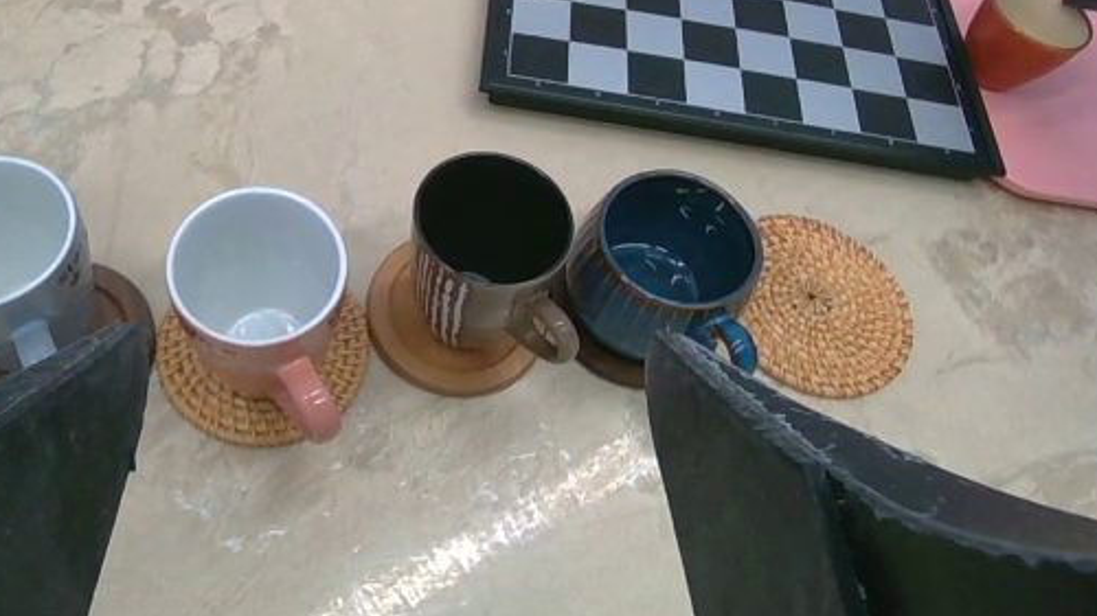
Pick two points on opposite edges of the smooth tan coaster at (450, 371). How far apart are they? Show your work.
True span ≈ 8.1 cm
Opposite edges: (371, 280), (496, 391)
Span in the image = √((496 - 371)² + (391 - 280)²) = 167 px
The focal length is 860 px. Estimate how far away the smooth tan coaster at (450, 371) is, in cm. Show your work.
Distance = focal length × true span / span in the image = 860 × 8.1 / 167 = 41.7 cm
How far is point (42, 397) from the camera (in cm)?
10.8
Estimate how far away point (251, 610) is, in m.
0.344
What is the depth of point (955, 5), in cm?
60.6
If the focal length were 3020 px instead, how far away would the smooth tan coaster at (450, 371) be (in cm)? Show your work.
Distance = focal length × true span / span in the image = 3020 × 8.1 / 167 = 146.5 cm
